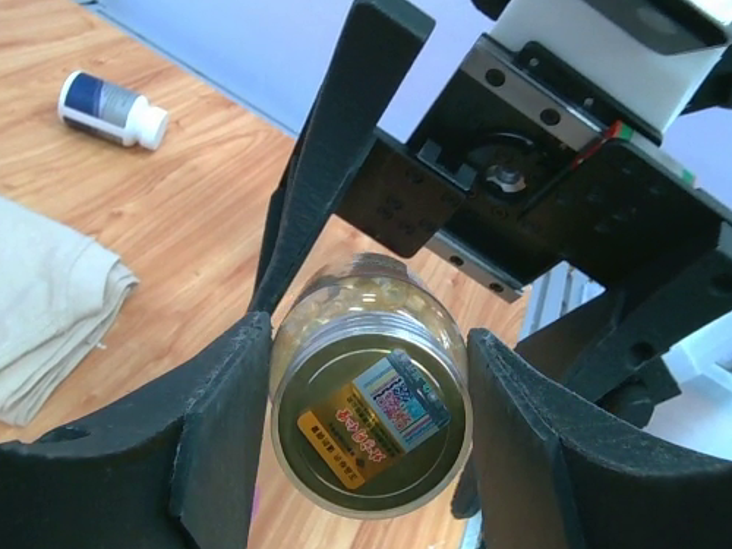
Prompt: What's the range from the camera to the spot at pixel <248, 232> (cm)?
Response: Roughly 54.1cm.

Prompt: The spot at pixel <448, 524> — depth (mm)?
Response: Roughly 407mm.

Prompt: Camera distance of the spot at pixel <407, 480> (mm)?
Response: Roughly 113mm.

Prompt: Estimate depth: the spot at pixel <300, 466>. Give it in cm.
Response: Roughly 11.5cm.

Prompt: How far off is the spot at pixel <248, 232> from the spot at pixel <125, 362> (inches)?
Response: Roughly 7.3in.

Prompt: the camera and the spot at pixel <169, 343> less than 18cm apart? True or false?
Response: False.

